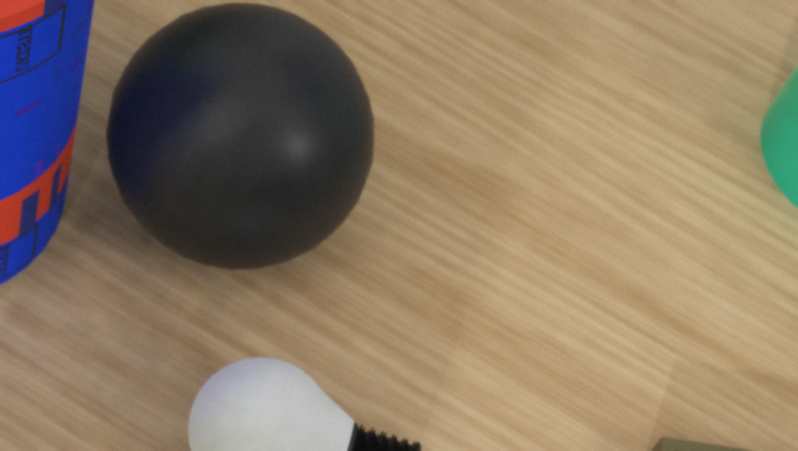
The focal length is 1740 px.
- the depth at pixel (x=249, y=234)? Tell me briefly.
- The depth is 412 mm.
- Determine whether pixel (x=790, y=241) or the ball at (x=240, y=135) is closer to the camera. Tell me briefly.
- The ball at (x=240, y=135) is the nearer one.
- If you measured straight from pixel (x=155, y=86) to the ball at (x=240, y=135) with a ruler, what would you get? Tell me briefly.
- ~25 mm
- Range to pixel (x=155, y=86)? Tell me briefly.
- The camera is 409 mm from pixel (x=155, y=86).
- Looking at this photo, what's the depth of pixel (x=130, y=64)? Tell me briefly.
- Somewhere near 423 mm.
